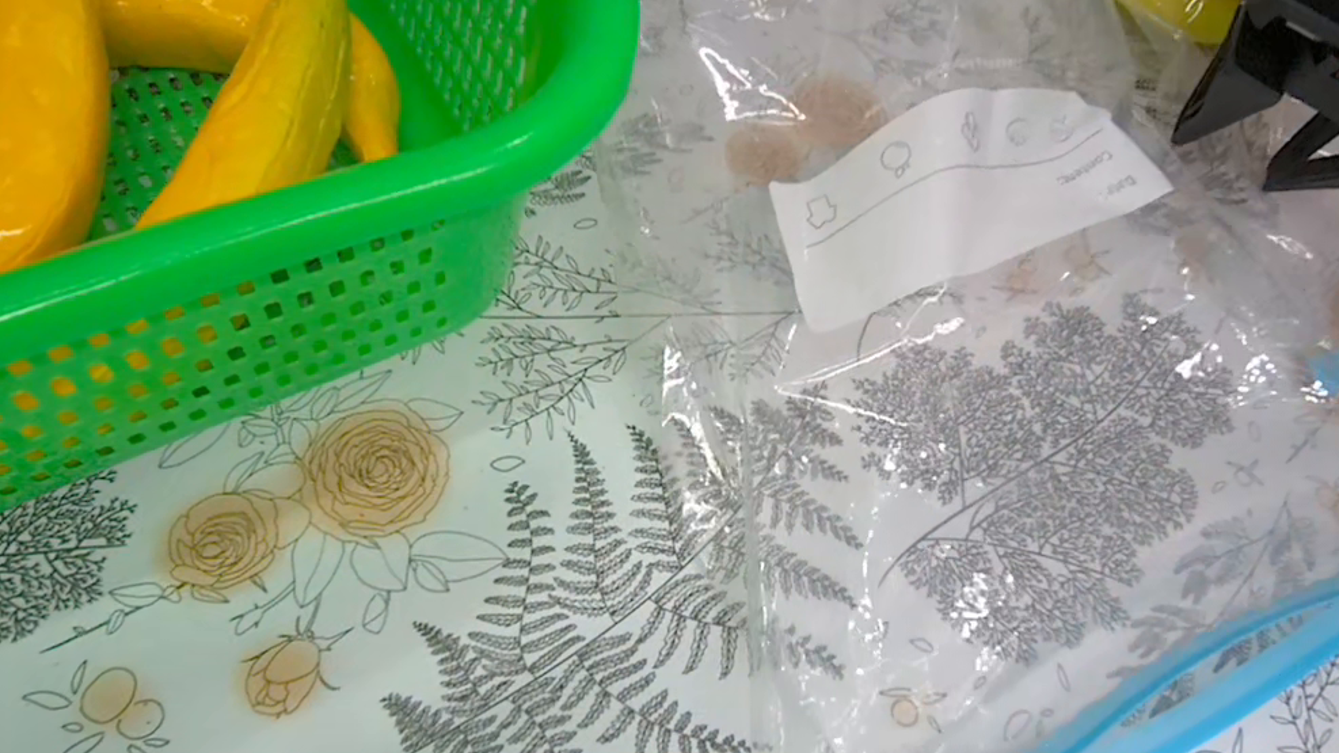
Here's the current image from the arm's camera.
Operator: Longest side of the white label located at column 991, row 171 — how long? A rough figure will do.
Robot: 11 cm.
